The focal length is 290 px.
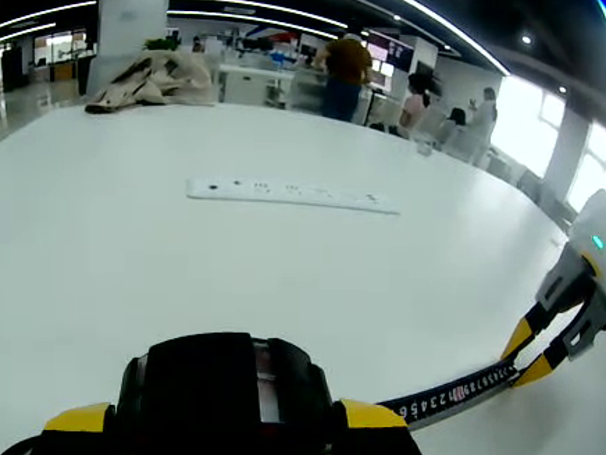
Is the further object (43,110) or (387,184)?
(43,110)

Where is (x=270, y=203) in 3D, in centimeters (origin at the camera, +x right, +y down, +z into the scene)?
(-3.8, -2.8, 34.5)

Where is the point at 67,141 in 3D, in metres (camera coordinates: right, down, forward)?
(-0.413, -0.176, 0.398)

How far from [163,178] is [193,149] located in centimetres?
12.2

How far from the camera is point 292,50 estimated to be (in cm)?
520.8

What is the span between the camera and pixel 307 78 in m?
2.929

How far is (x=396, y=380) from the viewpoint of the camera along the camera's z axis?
0.187 meters

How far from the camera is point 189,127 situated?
21.43 inches

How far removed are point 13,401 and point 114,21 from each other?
573.4 centimetres

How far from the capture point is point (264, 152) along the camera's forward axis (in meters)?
0.498

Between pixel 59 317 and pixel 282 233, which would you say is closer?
pixel 59 317

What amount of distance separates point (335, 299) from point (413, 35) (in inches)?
284.32

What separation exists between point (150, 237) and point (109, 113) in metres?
0.553

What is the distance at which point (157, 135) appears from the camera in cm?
47.3

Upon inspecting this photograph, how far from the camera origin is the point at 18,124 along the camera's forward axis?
238.9 centimetres

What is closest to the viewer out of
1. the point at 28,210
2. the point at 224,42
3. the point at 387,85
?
the point at 28,210

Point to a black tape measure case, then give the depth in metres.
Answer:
(223, 411), 0.067 metres

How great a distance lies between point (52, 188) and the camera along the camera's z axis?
26.7 cm
